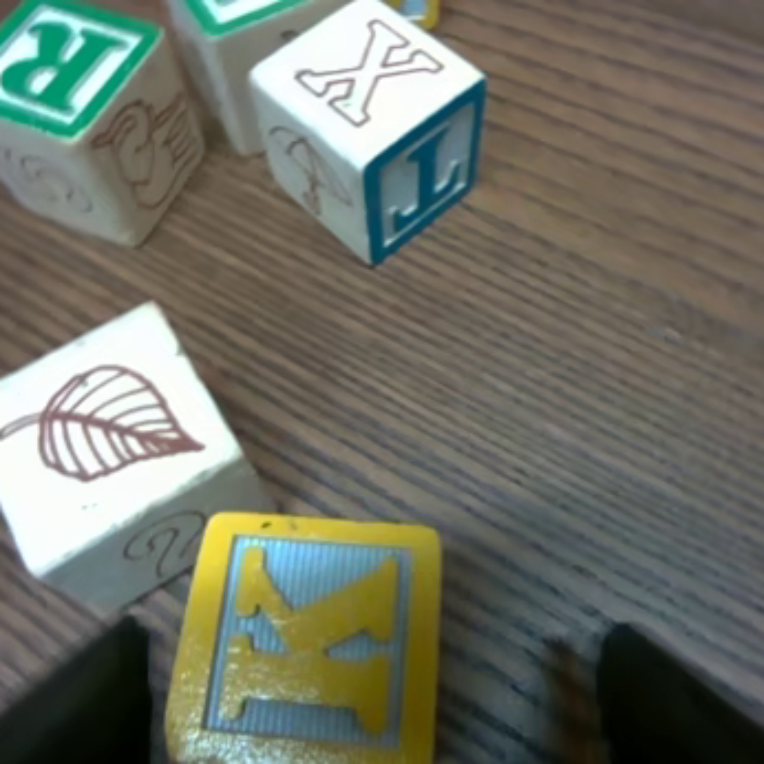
The scene depth at the white cube near (372, 96) is 11.6cm.
